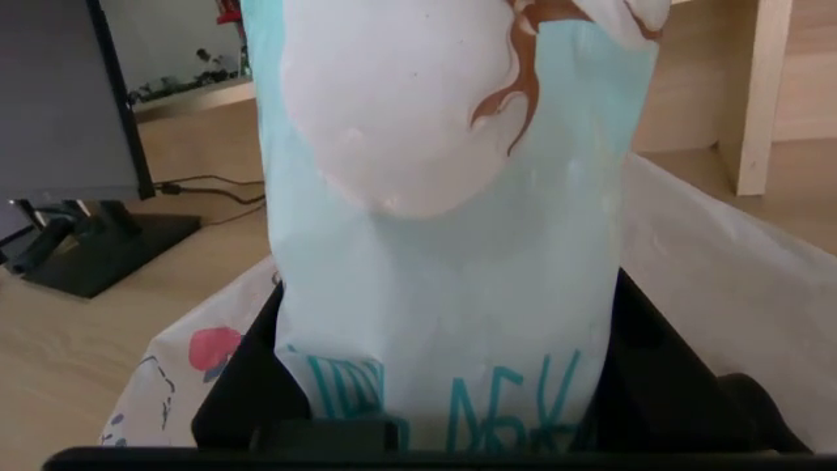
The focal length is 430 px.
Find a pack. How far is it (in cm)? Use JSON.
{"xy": [432, 262], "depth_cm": 6.3}
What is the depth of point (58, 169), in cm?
49.5
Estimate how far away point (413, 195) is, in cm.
6.1
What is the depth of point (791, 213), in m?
0.297
